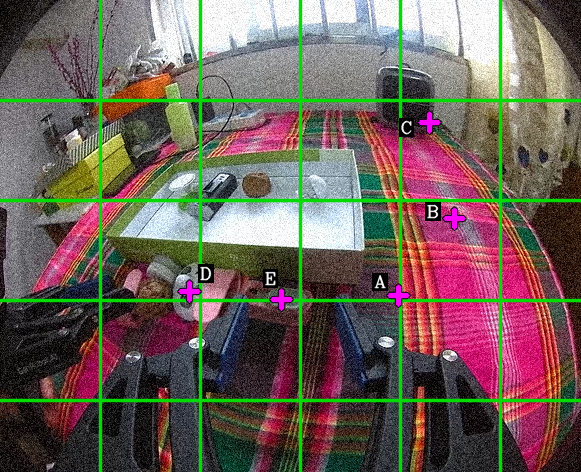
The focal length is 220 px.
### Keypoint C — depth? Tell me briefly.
Approximately 12.8 inches.

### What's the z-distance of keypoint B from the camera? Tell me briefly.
7.1 inches or so.

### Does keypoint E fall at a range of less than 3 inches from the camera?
No

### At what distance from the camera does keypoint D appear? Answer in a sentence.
It's 5.6 inches away.

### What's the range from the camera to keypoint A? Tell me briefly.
5.5 inches.

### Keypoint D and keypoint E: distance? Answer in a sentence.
They're about 2.6 inches apart.

